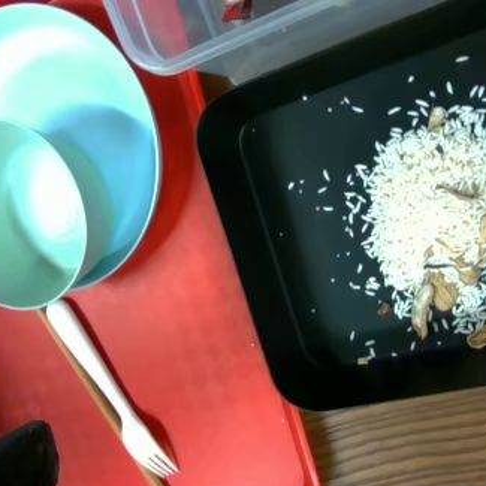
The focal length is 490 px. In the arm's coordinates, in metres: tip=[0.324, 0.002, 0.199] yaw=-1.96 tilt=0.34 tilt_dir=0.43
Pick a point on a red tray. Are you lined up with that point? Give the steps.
Red tray: at (165, 314)
Spot straight below the gripper: (376, 259)
Error right in the image ≈ -0.144 m
Error up in the image ≈ -0.047 m
Image right, in the arm's axes = (cos(yaw), sin(yaw)) = (cos(-1.96), sin(-1.96)) = (-0.379, -0.925)
Image up, in the arm's axes = (-sin(yaw), cos(yaw)) = (0.925, -0.379)
Move = error right × image right + error up × image up = -0.144 × (-0.379, -0.925) + (-0.047) × (0.925, -0.379) = (0.011, 0.151) m
Goal = tip + move = (0.324, 0.002) + (0.011, 0.151) = (0.335, 0.153) m
Length of the move = √(0.011² + 0.151²) = 0.151 m
Lined up (within 0.02 m)? 0.151 ≥ 0.02, so no
